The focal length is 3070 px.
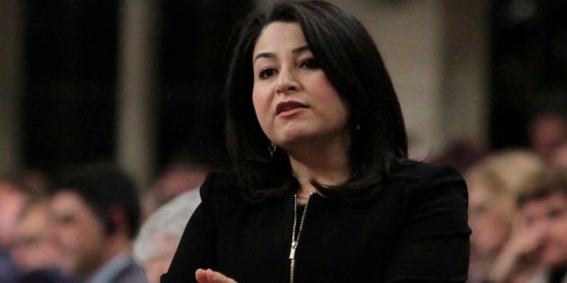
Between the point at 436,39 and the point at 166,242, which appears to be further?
the point at 436,39

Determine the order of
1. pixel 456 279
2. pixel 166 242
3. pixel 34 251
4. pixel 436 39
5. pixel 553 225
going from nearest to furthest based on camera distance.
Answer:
pixel 456 279 < pixel 166 242 < pixel 553 225 < pixel 34 251 < pixel 436 39

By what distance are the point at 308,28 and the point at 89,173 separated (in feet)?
23.6

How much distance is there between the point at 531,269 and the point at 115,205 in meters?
1.98

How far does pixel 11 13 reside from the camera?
2414 cm

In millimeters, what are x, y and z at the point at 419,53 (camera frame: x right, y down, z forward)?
(931, -602, 20953)

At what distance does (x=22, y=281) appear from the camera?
37.7 ft

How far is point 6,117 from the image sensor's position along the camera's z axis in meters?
24.3

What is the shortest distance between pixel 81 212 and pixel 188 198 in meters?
4.43

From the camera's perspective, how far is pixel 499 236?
1266 cm

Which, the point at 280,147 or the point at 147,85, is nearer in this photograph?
the point at 280,147

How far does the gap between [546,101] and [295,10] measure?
14.8 metres

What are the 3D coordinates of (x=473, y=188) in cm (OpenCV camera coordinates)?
(81, 20, 1306)

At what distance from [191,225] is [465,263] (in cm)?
66

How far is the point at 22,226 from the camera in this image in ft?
50.5

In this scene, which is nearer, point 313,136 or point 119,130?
point 313,136

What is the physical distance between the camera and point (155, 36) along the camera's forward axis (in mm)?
23766

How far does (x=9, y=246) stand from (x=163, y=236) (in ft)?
23.7

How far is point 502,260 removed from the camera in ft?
39.1

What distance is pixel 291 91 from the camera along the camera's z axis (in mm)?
6027

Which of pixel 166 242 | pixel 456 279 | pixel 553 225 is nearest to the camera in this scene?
pixel 456 279

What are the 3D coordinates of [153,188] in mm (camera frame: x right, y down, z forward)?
(-769, 277, 18141)

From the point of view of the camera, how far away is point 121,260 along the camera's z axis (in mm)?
11953
